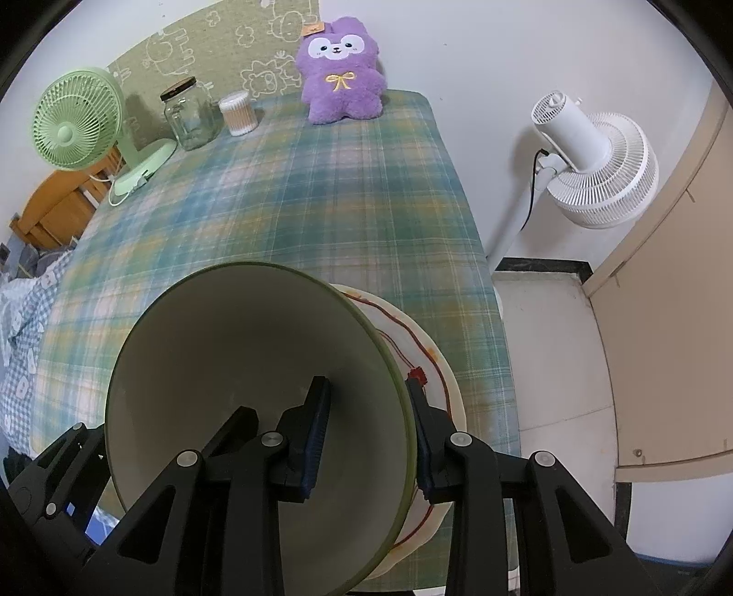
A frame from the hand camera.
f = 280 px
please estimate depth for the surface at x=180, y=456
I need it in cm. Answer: 6
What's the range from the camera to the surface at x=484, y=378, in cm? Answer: 20
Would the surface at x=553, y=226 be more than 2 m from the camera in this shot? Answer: Nope.
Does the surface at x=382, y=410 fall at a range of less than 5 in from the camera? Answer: Yep.
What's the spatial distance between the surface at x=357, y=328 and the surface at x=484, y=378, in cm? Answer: 16
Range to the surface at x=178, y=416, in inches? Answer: 4
